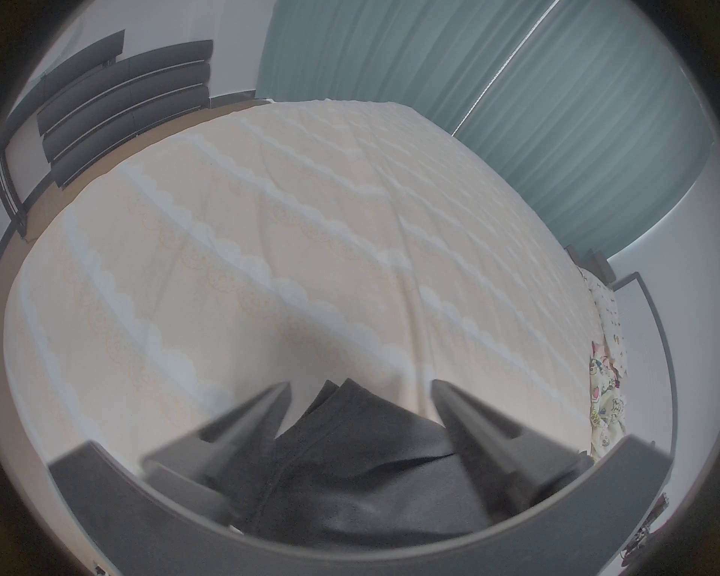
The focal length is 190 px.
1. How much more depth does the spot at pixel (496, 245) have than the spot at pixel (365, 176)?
The spot at pixel (496, 245) sits 7.0 cm further back.
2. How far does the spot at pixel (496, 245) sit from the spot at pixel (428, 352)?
About 26.1 cm apart.
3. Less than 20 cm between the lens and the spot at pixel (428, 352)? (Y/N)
Y
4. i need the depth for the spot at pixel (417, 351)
It's 13.5 cm away.
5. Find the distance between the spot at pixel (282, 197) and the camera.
16.0 cm from the camera.
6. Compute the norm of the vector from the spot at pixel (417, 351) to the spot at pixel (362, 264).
~7.9 cm
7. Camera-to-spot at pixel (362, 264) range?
Around 15.5 cm.
